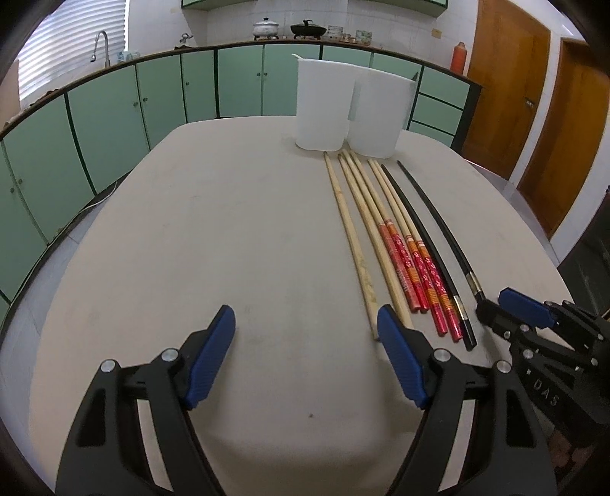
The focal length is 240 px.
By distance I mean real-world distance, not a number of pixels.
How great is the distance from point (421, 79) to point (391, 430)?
1.87m

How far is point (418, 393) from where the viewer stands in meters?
0.06

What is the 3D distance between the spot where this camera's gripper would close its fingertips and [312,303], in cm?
1.2

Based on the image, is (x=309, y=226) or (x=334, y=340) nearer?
(x=334, y=340)

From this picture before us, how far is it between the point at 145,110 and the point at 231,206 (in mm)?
1548

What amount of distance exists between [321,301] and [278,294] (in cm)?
2.7

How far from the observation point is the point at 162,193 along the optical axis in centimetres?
21.2

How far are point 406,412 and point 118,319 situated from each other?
187 mm

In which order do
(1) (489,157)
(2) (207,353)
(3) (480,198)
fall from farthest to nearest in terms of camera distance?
1. (1) (489,157)
2. (3) (480,198)
3. (2) (207,353)

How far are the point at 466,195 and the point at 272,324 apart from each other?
0.30m

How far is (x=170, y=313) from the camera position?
0.414 feet

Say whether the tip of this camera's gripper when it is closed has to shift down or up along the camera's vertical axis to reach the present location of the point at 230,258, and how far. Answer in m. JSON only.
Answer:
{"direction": "up", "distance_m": 0.029}

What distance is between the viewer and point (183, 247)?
0.16 meters

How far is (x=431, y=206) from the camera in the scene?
22.5 cm

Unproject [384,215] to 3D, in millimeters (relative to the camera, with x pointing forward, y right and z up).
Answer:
(204, 71, 32)

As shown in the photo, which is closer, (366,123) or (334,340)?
(334,340)

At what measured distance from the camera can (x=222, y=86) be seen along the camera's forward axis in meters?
1.64

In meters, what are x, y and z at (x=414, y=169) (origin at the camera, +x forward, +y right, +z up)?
(0.290, 0.151, 0.113)

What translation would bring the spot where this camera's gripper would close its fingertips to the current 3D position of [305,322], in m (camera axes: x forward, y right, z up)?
(0.002, 0.000, -0.007)

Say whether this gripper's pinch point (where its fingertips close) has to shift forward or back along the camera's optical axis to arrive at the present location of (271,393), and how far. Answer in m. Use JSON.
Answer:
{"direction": "back", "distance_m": 0.028}

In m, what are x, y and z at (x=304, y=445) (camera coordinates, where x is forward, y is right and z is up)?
(0.084, -0.001, -0.094)

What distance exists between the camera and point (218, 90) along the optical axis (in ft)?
5.49

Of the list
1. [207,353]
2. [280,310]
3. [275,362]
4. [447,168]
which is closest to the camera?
[207,353]

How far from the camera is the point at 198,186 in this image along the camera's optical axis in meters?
0.22

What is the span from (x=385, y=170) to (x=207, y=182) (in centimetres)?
21.1

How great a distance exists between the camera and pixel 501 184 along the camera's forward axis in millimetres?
1670

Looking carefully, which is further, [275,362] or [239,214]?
[239,214]
